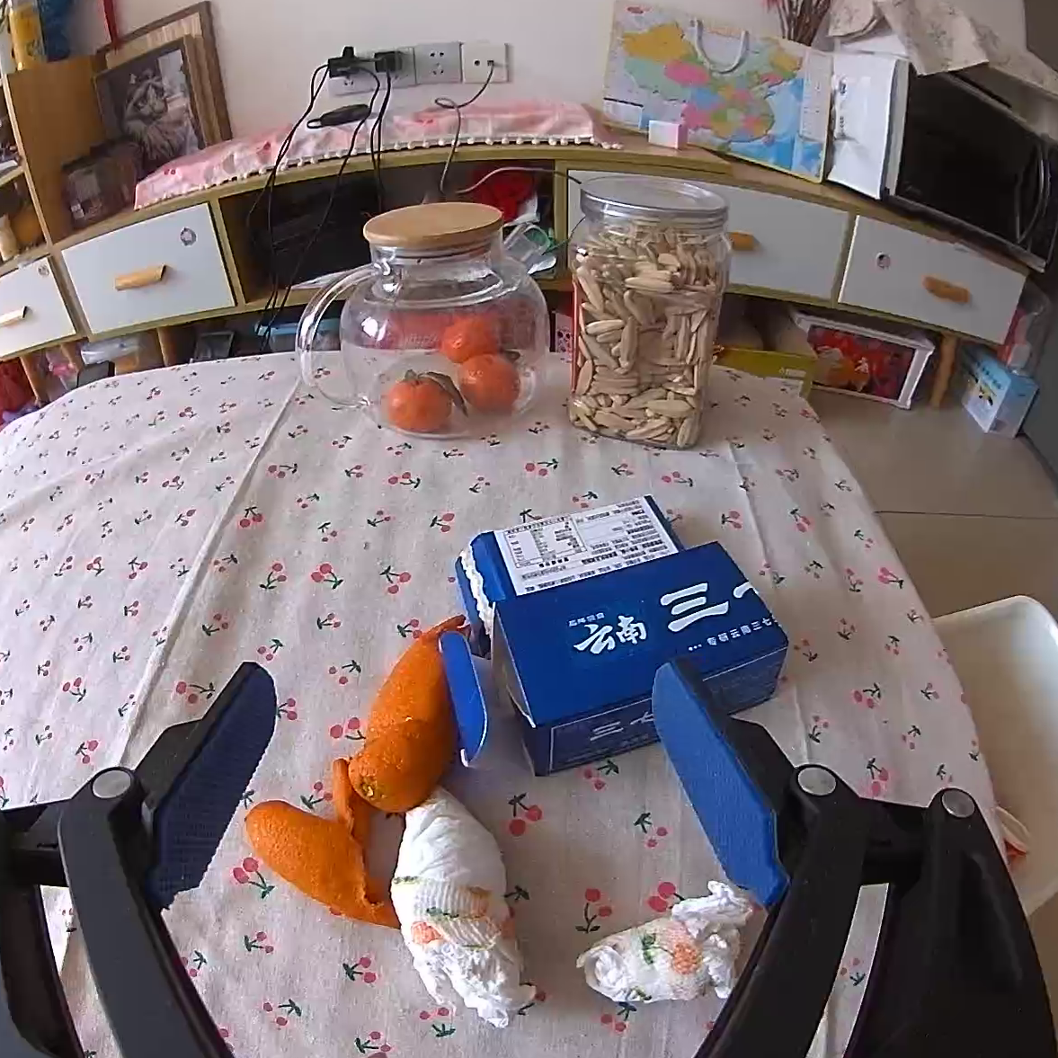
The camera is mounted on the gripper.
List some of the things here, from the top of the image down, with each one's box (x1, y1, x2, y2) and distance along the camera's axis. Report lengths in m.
- glass jar: [568, 175, 731, 449]; 0.252 m
- glass teapot: [297, 202, 549, 437]; 0.307 m
- blue cardboard box: [453, 495, 681, 656]; 0.251 m
- blue cardboard box: [492, 543, 788, 775]; 0.188 m
- crumpled white tissue: [391, 788, 535, 1027]; 0.148 m
- crumpled white tissue: [576, 881, 754, 1002]; 0.123 m

